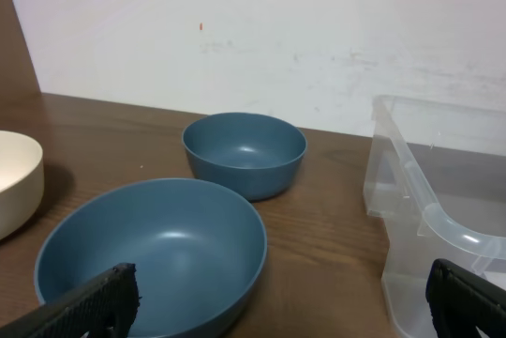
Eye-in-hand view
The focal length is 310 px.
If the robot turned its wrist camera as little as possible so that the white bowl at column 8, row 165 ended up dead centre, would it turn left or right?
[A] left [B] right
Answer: A
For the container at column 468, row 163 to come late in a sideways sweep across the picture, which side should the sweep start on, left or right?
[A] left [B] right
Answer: A
